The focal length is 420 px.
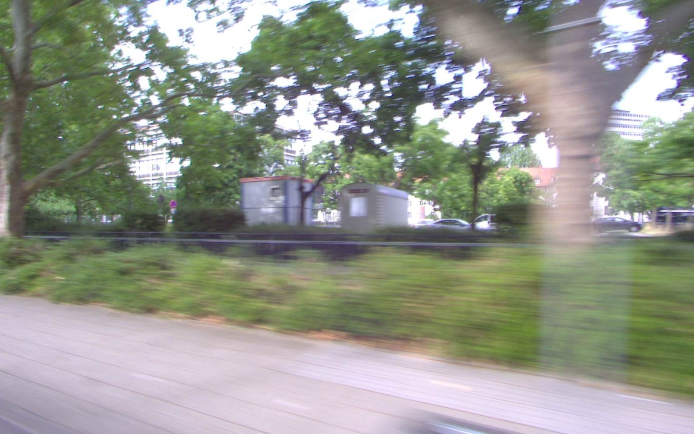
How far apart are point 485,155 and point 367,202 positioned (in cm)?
530

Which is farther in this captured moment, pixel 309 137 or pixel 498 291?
pixel 309 137

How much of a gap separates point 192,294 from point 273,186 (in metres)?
15.6

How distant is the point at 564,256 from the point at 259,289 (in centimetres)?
351

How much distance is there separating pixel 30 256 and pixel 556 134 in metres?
10.6

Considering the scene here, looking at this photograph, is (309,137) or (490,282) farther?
(309,137)

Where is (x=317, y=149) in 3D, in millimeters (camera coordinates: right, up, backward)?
(-4000, 8582, -56445)

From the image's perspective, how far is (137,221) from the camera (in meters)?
17.3

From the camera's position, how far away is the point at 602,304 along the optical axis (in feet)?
12.3

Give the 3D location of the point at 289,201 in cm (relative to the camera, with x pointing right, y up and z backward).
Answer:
(-292, 74, -2124)

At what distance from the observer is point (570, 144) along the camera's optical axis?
4.10 metres

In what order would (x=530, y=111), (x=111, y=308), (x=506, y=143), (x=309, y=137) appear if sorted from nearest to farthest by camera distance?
(x=530, y=111)
(x=111, y=308)
(x=506, y=143)
(x=309, y=137)

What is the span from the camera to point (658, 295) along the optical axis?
3353 millimetres

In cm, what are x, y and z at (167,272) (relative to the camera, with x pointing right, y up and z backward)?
(-304, -91, -699)

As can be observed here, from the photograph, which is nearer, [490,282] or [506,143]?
[490,282]

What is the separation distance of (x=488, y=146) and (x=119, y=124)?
481 inches

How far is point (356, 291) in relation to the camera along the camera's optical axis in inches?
181

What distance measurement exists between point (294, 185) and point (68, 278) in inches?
582

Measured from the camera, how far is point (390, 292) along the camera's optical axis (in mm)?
4461

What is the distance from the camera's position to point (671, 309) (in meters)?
3.34

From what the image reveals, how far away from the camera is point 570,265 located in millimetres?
3944

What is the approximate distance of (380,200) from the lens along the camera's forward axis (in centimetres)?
1888

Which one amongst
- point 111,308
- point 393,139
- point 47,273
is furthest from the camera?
point 393,139
